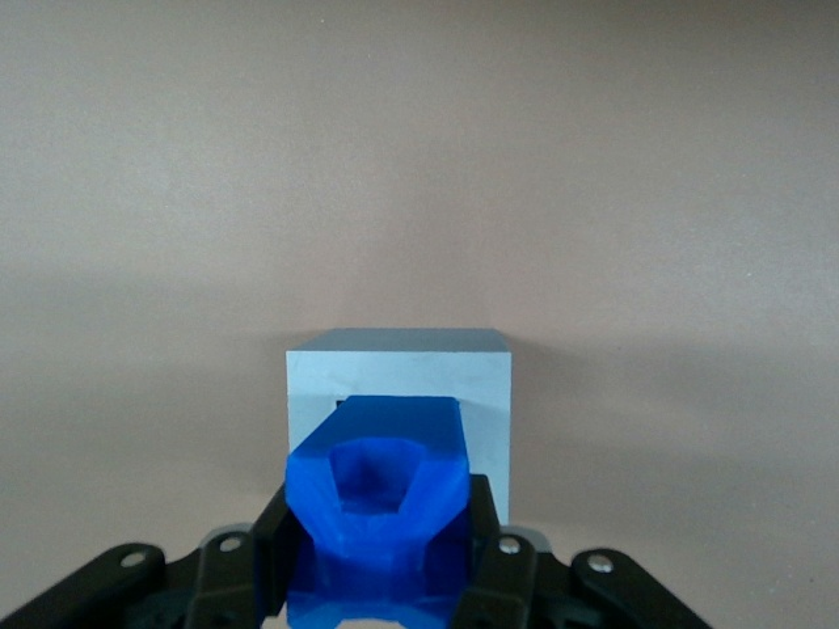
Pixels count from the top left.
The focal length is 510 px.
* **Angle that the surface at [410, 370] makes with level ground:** 2°
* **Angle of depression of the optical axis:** 84°
